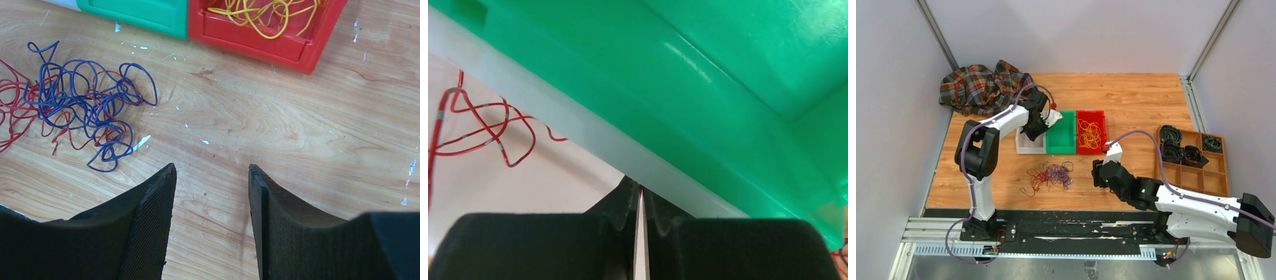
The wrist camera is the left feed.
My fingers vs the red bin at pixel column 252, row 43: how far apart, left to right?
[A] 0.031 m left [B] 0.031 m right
B
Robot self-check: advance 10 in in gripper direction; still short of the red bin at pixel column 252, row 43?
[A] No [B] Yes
A
